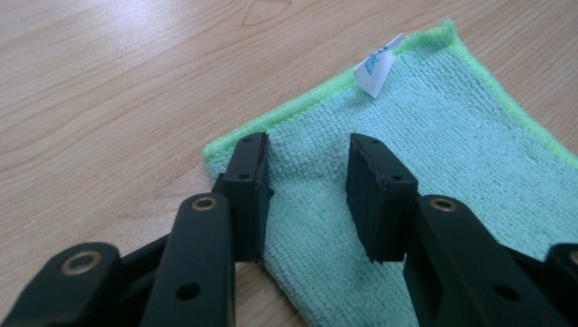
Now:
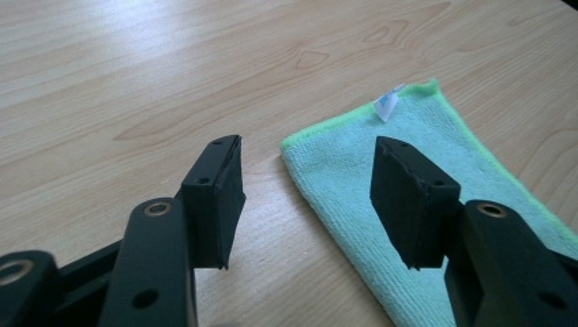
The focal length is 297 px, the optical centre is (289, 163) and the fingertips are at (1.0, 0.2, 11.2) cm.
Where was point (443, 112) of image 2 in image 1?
[466, 71]
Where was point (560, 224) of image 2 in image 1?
out of view
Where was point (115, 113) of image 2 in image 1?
out of view
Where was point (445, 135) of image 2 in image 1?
[470, 107]
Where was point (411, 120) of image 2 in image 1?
[416, 90]
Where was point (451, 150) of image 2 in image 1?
[482, 130]
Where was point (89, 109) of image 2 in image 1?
out of view
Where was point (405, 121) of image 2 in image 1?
[407, 93]
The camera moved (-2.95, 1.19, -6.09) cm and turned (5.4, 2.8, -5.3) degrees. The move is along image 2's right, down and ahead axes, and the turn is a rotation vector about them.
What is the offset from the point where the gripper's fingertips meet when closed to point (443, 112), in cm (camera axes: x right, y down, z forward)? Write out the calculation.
In image 1: (466, 71)
Lens distortion: small
Without the rotation = (466, 71) rotated by (-5.4, -2.8, 5.3) degrees = (449, 118)
Disparity in x = 449 - 443 = 6 px, too small to triangulate
Estimated depth ≈ 19.7 cm
Right of the camera = (x - centre x) * depth / focal length = (443 - 289) * 19.7 / 297 = 10.2 cm
Down from the camera = (y - centre y) * depth / focal length = (112 - 163) * 19.7 / 297 = -3.4 cm
Offset = (right, down, depth) - fingertips = (10.2, -3.4, 19.7) - (1.0, 0.2, 11.2) = (9.2, -3.6, 8.5) cm
Between the fingers? no
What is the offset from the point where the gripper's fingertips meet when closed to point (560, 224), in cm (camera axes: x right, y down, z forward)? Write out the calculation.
In image 1: out of view, so can't triangulate
Estimated depth ≈ 17.3 cm
Right of the camera ≈ 16.0 cm
Down from the camera ≈ 3.6 cm
Offset = (right, down, depth) - fingertips = (16.0, 3.6, 17.3) - (1.0, 0.2, 11.2) = (15.0, 3.4, 6.1) cm
Between the fingers? no
